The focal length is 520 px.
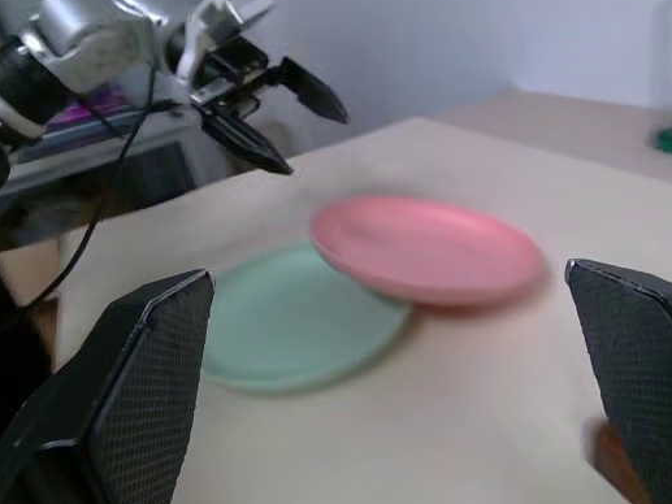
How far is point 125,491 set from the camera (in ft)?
0.20

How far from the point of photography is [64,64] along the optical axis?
0.36 meters

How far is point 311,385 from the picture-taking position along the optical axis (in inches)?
13.67

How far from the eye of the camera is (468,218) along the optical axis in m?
0.49

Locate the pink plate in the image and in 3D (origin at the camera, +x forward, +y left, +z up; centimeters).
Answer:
(428,248), at (47.8, -8.6, 0.3)

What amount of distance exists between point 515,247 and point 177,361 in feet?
1.33

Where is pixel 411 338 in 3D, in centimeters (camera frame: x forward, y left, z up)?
(37.2, -5.4, -6.3)

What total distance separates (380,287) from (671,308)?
29.6 centimetres

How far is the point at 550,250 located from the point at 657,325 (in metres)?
0.39

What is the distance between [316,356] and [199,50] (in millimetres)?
232

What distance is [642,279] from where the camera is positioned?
0.08m

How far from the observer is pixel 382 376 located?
34.4 centimetres

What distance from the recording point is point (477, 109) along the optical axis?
2.806 ft

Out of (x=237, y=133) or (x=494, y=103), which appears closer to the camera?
(x=237, y=133)

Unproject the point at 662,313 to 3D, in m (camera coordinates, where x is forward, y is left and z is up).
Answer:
(0.072, -0.047, -0.009)

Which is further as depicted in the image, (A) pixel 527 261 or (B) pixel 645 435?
(A) pixel 527 261

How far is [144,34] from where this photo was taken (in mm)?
378

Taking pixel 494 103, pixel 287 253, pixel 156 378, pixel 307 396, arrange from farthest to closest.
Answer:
pixel 494 103 > pixel 287 253 > pixel 307 396 > pixel 156 378

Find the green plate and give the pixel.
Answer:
(294, 322)
